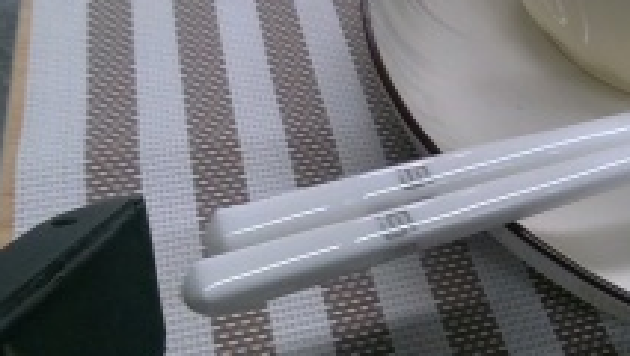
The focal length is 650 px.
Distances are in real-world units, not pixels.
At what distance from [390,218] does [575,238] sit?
5.7 centimetres

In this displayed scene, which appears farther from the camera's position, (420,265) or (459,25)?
(459,25)

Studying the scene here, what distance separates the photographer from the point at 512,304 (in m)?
0.131

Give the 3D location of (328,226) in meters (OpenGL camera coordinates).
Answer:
(0.002, -0.007, -0.096)

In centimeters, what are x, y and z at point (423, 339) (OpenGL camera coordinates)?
(2.2, -3.3, -12.6)

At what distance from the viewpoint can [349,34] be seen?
0.188 meters

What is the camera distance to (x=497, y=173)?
0.103m

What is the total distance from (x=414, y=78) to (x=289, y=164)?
0.036 meters

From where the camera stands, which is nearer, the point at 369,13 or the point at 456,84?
the point at 369,13

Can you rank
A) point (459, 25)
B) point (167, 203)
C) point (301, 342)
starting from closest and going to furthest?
point (301, 342) < point (167, 203) < point (459, 25)

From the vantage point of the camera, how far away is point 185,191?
15.1cm

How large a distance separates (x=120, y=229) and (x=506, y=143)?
6.1 cm

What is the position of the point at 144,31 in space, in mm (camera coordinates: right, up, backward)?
(-44, 39, -187)

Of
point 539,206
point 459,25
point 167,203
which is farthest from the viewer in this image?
point 459,25

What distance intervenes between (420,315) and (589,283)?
0.135 ft

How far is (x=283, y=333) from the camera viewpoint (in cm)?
12.8

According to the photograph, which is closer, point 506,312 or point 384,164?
point 506,312

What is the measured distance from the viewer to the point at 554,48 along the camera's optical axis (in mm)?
172

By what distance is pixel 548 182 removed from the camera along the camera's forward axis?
0.102 meters

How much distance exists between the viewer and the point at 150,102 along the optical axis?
0.556 feet

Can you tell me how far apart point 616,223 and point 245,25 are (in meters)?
0.114

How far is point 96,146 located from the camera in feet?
0.523

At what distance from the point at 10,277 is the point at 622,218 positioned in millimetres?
119
